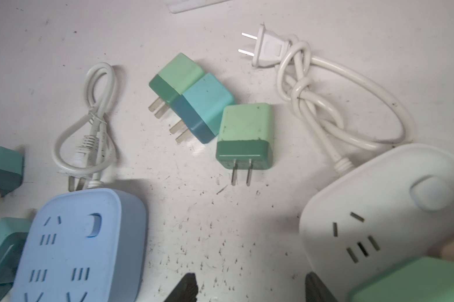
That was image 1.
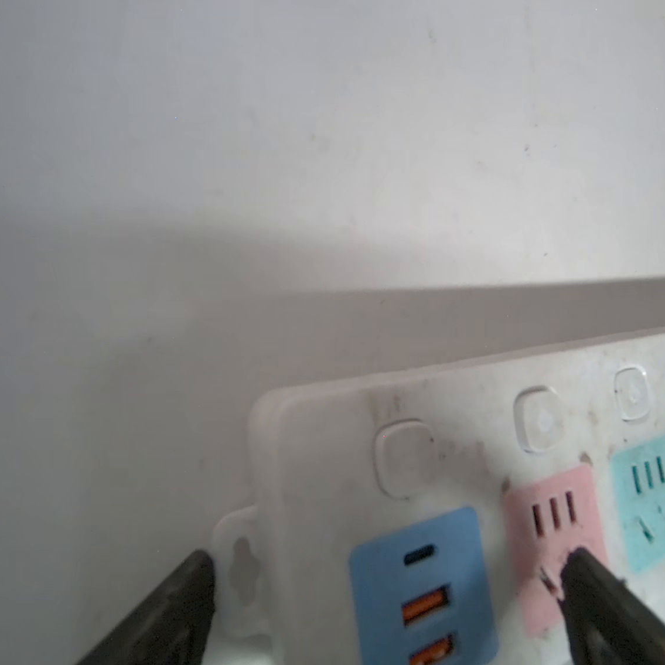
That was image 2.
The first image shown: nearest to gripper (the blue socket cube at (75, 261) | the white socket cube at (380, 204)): the white socket cube
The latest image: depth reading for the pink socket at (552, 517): 4in
